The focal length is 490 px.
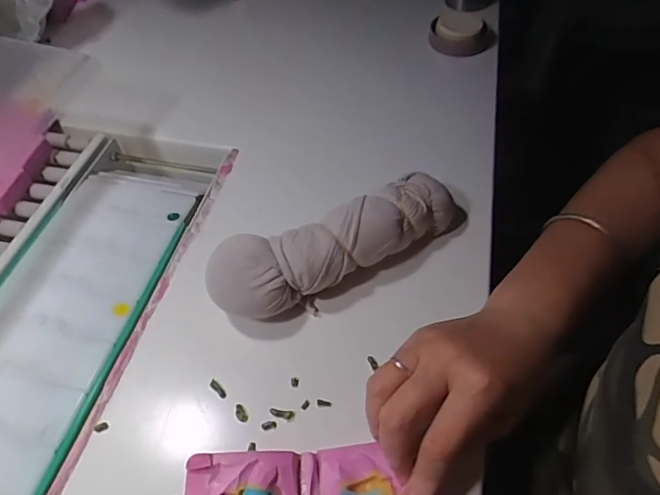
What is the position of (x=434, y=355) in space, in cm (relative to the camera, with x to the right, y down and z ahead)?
(6.0, 6.2, 27.9)

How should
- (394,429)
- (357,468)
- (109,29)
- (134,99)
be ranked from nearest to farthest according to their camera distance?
(394,429) < (357,468) < (134,99) < (109,29)

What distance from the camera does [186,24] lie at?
667 millimetres

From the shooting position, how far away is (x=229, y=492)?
273 mm

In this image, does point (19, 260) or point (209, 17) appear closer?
point (19, 260)

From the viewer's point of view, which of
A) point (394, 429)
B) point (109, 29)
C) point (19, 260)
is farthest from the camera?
point (109, 29)

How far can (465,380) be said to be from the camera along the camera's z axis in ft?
0.874

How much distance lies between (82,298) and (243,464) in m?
0.193

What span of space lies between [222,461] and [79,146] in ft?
1.213

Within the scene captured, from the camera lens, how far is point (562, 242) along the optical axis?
354 millimetres

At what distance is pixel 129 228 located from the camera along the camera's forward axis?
0.420 metres

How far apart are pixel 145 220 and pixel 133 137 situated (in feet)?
0.431

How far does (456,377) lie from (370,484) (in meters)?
0.087

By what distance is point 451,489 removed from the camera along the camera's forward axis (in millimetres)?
299

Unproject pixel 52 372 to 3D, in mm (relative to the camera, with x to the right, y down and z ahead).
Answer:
(-195, 88, 343)

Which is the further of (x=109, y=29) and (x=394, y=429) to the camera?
(x=109, y=29)

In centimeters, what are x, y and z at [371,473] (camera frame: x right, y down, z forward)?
(2.5, 13.7, 29.5)

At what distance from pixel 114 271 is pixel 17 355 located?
0.289 ft

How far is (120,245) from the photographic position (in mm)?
409

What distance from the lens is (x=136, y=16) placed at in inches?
25.83

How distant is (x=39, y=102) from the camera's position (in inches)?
20.04

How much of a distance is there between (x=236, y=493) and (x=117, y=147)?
1.219 ft

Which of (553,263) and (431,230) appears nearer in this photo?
(553,263)
